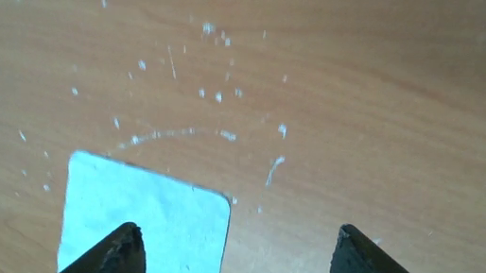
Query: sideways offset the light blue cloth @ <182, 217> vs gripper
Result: It comes to 3.5 cm to the left.
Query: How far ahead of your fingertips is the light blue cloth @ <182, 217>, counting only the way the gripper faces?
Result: Still 11.0 cm.
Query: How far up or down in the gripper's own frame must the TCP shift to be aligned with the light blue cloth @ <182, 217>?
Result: Move 9.9 cm down.
